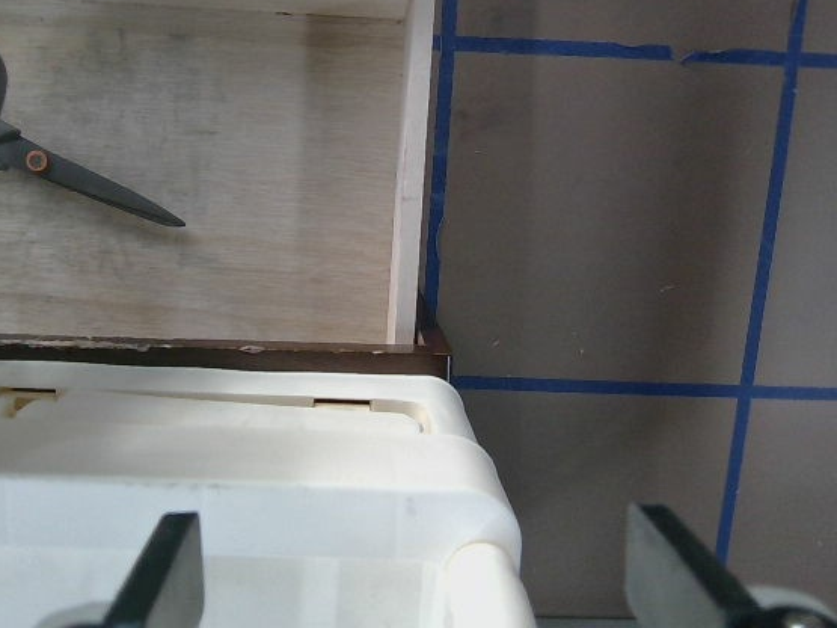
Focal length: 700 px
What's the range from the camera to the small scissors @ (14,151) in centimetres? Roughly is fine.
36 cm

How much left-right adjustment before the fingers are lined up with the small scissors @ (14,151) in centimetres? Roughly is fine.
19 cm to the left

